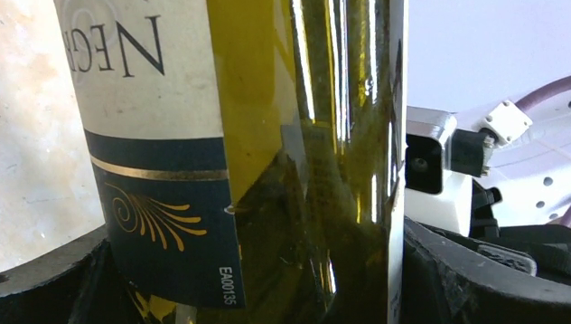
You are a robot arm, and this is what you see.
1. I want to know how far the surface at (94, 135) is from the camera. Give it in inches.
About 2.8 in.
2. Is the surface at (482, 276) located more distant from the camera compared to the surface at (459, 59)? Return a boolean.
false
3. Straight-line distance, the surface at (318, 22) to the surface at (459, 59)? Give it in inches.
Around 28.2 in, point to point.
4. Does the surface at (27, 293) fall at a range of less than 1 in from the camera? Return a boolean.
false
5. Tell me the distance between the camera and the surface at (339, 213). Give it in inches.
2.8 in or so.
